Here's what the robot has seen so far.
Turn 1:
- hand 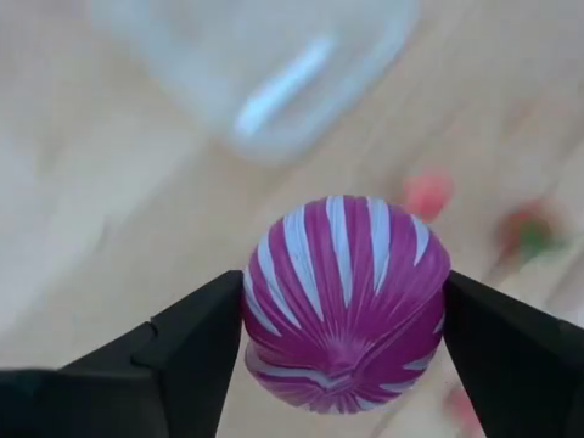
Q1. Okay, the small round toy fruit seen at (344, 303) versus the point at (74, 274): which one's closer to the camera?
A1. The small round toy fruit seen at (344, 303).

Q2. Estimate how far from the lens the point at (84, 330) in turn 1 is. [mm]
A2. Approx. 208 millimetres.

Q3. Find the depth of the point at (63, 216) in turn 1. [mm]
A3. Approx. 214 millimetres.

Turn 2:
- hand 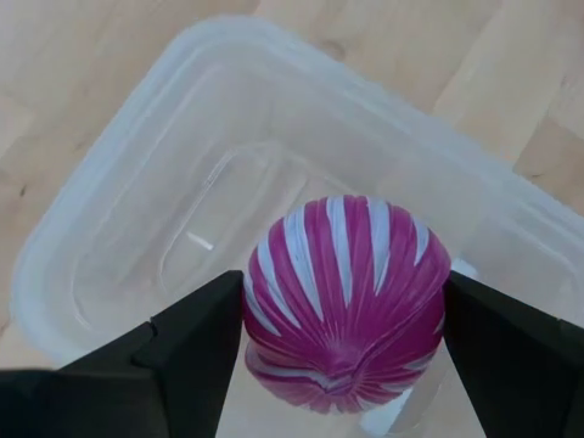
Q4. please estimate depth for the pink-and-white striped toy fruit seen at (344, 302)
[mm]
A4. Approx. 87 millimetres.

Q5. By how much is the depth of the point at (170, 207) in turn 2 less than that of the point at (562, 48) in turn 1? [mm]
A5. 133 millimetres.

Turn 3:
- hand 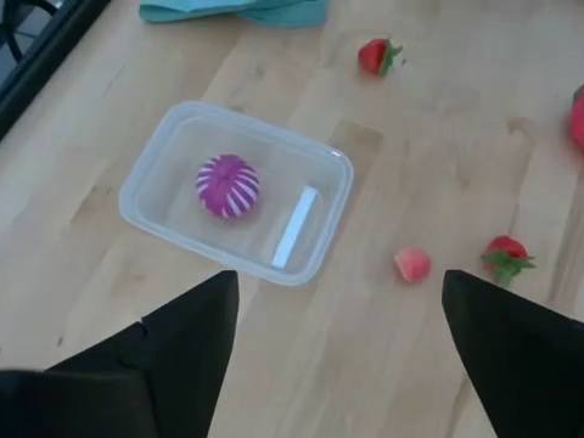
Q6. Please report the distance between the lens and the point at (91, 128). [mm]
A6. Approx. 407 millimetres.

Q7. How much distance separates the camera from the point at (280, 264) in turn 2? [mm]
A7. Approx. 92 millimetres.

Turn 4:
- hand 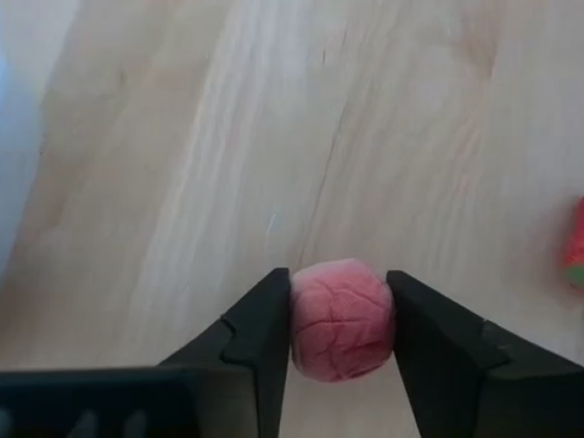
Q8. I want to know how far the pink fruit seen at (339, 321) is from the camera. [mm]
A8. Approx. 87 millimetres.

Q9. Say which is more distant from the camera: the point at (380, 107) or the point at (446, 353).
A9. The point at (380, 107).

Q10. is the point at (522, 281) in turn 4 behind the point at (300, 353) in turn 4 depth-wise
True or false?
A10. True.

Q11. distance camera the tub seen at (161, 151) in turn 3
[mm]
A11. Approx. 348 millimetres.

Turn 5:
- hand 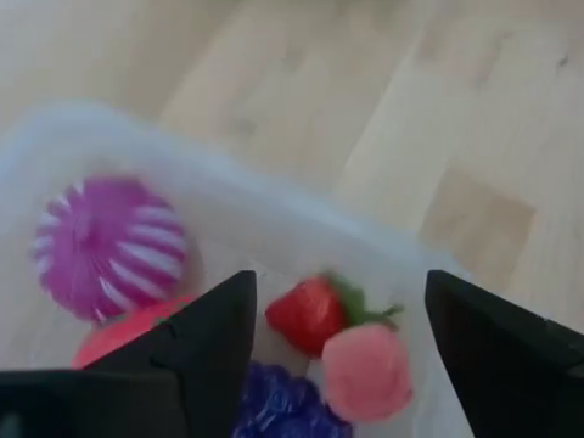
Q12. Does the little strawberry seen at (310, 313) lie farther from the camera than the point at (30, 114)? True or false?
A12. False.

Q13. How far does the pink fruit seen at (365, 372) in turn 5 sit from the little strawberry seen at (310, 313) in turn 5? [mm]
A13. Approx. 30 millimetres.

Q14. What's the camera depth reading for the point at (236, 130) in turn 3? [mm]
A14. Approx. 352 millimetres.

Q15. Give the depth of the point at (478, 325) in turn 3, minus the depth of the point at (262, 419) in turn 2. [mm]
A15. -77 millimetres.

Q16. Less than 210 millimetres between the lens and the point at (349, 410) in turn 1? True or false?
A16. True.

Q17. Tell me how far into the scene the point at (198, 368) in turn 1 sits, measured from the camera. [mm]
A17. Approx. 74 millimetres.

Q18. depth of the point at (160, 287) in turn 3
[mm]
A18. Approx. 352 millimetres.

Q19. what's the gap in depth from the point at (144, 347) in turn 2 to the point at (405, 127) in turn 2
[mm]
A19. Approx. 59 millimetres.

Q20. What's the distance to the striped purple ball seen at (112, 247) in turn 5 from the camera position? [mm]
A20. Approx. 136 millimetres.

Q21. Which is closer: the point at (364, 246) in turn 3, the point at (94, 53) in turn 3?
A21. The point at (364, 246) in turn 3.

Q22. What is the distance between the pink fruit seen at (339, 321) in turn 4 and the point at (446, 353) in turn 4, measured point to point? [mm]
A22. Approx. 25 millimetres.

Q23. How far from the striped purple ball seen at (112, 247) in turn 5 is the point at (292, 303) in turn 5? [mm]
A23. Approx. 67 millimetres.

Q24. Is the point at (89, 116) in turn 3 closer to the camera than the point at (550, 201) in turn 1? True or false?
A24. False.

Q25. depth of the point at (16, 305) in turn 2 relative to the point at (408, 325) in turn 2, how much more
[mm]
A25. Approx. 25 millimetres.

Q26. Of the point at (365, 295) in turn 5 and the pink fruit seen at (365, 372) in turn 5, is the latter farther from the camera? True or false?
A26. False.

